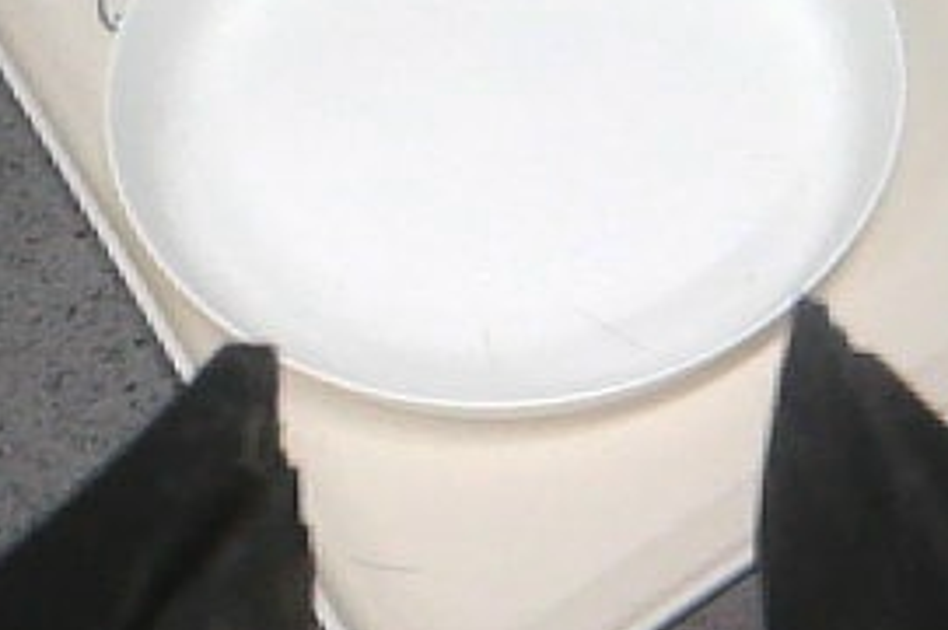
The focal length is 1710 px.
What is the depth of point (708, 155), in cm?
39.5
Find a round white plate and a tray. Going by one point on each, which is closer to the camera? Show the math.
Round white plate: at (512, 82), depth ≈ 41.2 cm
Tray: at (494, 554), depth ≈ 33.9 cm
Comparison: 33.9 < 41.2
Closer: tray
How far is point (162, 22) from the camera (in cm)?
41.4
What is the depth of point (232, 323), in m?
0.357
